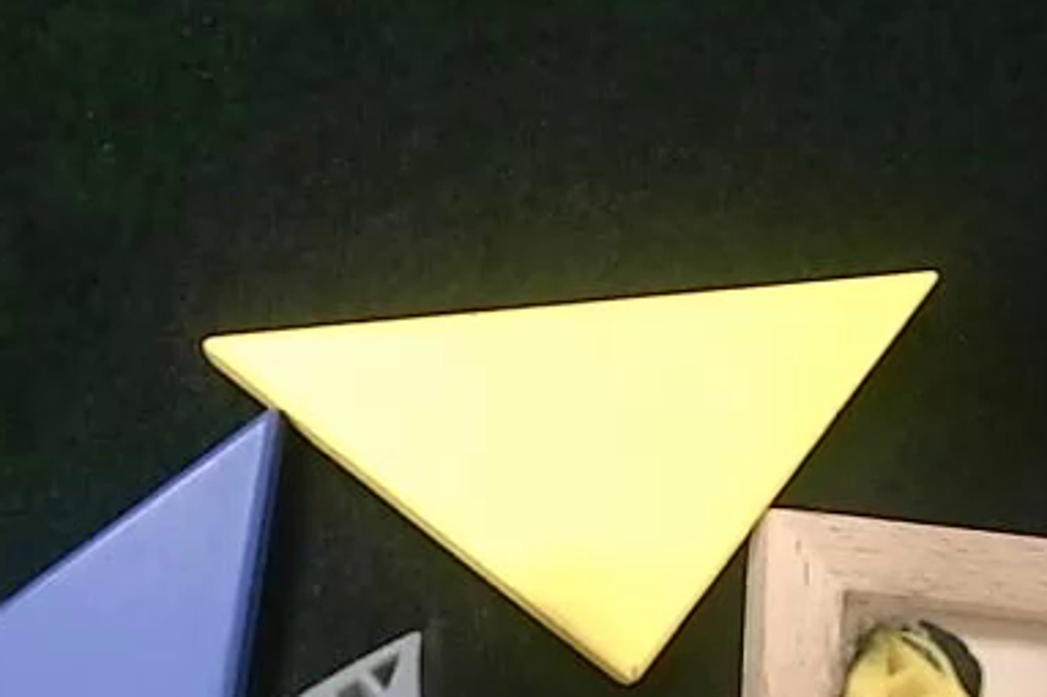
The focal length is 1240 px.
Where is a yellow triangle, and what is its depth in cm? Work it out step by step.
Location: (594, 449)
Endpoints: (569, 304), (602, 666)
Apparent span = sqrt((602 - 569)^2 + (666 - 304)^2) = 364 px
Real span: about 4.6 cm
Depth = focal length * real span / apparent span = 1240 * 4.6 / 364 = 15.7 cm
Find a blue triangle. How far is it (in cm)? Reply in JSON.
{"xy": [102, 681], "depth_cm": 14.1}
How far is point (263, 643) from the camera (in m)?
0.152
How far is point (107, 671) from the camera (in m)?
0.141
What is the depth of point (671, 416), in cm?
15.6
